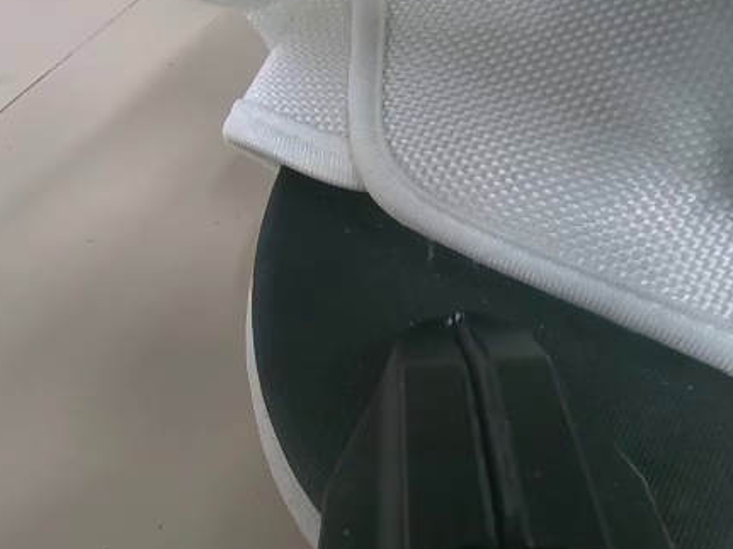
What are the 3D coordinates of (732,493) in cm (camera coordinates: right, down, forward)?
(4.7, 2.8, 8.2)

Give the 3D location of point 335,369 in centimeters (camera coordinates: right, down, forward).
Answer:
(-0.4, 1.4, 9.8)

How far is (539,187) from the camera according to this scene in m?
0.094

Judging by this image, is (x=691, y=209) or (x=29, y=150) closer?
(x=691, y=209)

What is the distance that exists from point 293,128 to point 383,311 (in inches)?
1.35

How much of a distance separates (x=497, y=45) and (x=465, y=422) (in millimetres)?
59

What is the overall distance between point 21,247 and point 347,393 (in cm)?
10.9

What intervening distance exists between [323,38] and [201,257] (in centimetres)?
6.1

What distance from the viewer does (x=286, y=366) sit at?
101mm

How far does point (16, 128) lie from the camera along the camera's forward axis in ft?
0.640

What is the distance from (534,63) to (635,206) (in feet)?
0.080

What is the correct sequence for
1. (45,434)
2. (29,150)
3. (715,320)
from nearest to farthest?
(715,320), (45,434), (29,150)

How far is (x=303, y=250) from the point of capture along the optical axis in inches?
4.30

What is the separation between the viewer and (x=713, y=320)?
8.4 cm

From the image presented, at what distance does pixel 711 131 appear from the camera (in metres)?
0.086

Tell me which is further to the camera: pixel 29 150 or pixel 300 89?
pixel 29 150

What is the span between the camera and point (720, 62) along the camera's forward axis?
85 millimetres

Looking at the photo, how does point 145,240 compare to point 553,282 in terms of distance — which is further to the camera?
point 145,240

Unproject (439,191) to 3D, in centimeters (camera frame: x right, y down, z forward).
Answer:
(1.1, -1.2, 9.9)

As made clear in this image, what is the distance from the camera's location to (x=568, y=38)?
9.2 centimetres

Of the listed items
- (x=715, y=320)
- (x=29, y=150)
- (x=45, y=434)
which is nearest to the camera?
(x=715, y=320)

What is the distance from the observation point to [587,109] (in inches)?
3.63
